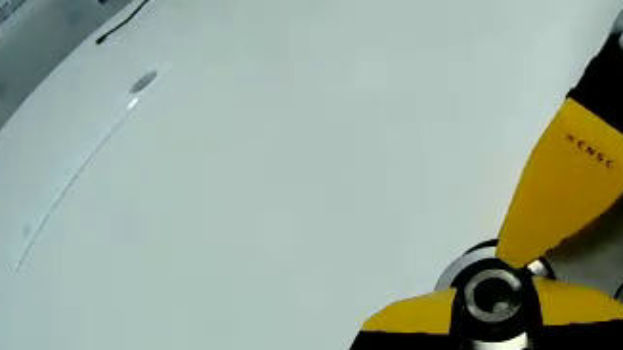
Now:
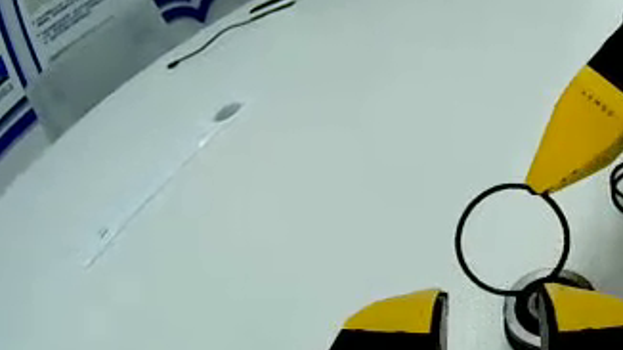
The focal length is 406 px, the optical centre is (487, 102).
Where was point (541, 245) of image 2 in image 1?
[478, 217]
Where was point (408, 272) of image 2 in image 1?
[317, 258]
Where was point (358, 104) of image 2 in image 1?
[273, 59]
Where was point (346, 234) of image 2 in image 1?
[251, 212]
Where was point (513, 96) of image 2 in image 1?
[443, 38]
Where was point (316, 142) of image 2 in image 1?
[226, 105]
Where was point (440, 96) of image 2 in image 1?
[361, 43]
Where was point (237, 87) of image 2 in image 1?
[160, 56]
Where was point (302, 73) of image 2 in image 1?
[220, 32]
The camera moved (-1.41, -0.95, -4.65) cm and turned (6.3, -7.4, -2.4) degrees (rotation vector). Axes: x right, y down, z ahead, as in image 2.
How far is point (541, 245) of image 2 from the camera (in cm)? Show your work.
Same point in image 1: (478, 217)
Lens distortion: too large to triangulate
Estimated depth ≈ 20.7 cm
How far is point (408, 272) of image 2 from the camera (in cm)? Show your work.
Same point in image 1: (317, 258)
Lens distortion: too large to triangulate
Estimated depth ≈ 20.5 cm
